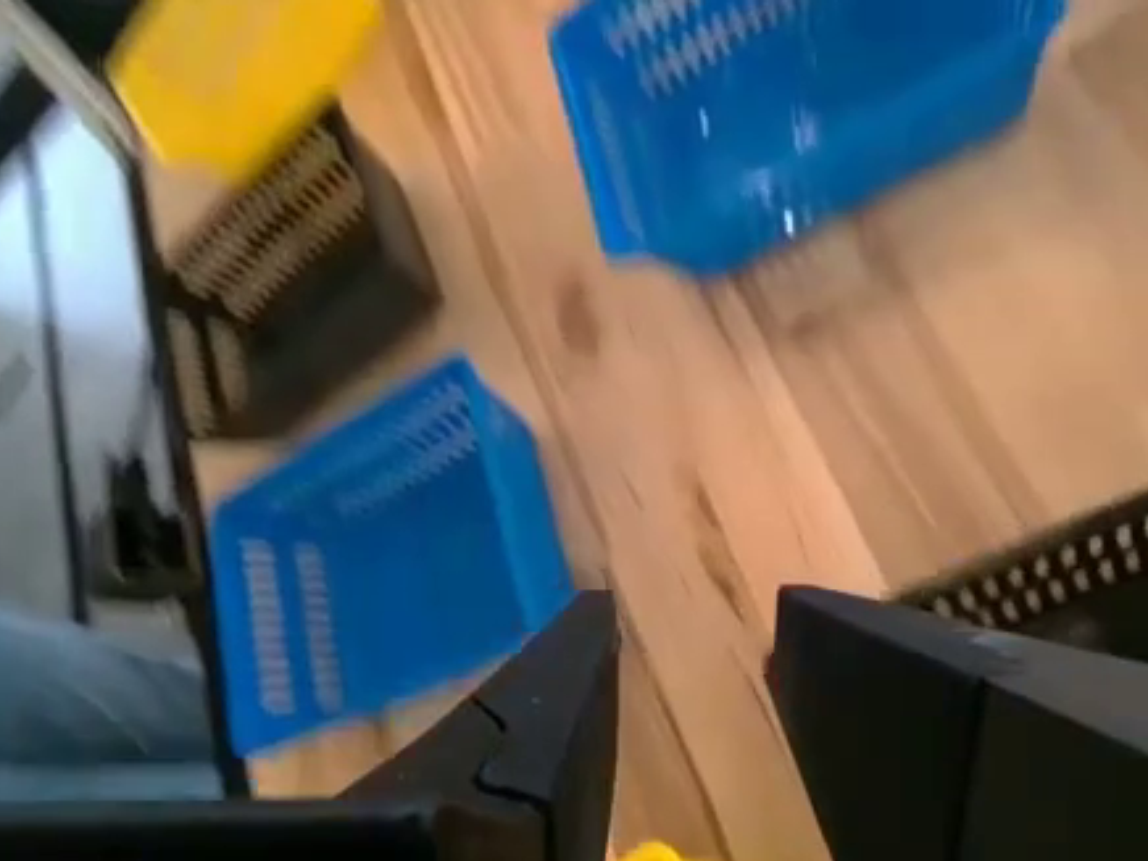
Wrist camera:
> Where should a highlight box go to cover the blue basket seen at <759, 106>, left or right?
right
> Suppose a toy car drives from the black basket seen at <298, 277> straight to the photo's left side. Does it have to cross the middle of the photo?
no
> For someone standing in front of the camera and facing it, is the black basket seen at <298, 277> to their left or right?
right
